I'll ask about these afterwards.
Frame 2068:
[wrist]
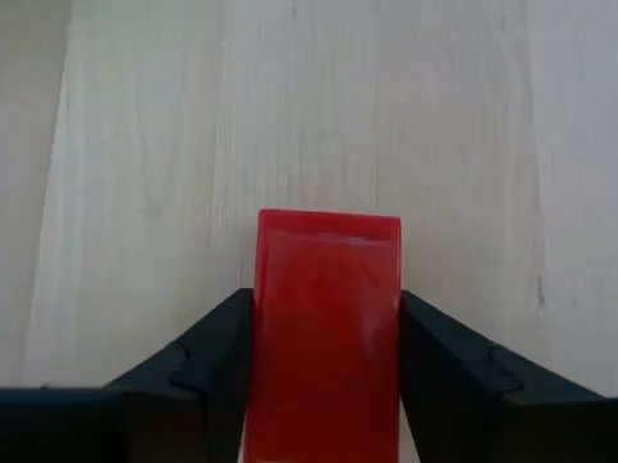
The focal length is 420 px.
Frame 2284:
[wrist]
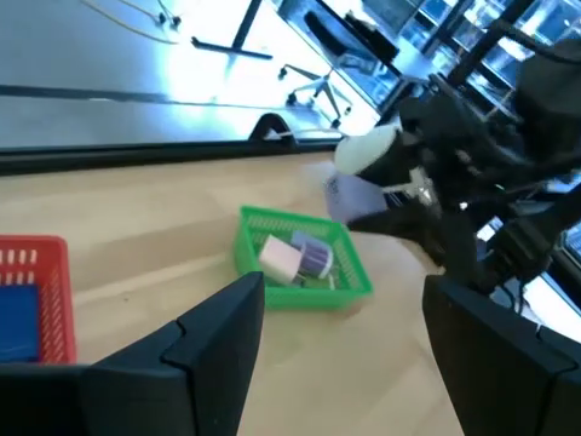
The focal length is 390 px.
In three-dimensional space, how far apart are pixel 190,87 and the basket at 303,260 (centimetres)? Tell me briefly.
It comes to 219.5 cm.
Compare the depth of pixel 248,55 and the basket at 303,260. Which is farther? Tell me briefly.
It's pixel 248,55.
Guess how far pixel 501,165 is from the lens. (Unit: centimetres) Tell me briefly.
Estimated at 31.5 cm.
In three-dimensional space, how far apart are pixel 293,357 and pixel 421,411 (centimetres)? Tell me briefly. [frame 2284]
It comes to 17.4 cm.
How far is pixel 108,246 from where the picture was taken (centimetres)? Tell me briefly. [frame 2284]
Around 39.6 cm.
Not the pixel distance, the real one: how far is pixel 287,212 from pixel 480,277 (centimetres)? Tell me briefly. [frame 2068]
It's about 5.5 cm.
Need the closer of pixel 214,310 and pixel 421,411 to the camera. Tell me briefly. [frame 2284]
The closer one is pixel 214,310.
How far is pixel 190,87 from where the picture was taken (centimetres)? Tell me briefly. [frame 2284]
Estimated at 237.9 cm.
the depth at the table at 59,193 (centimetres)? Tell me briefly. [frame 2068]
Approximately 10.8 cm.
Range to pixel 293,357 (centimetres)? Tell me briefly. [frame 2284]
It's 41.4 cm away.
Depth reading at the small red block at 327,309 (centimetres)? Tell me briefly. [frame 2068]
Looks like 9.6 cm.
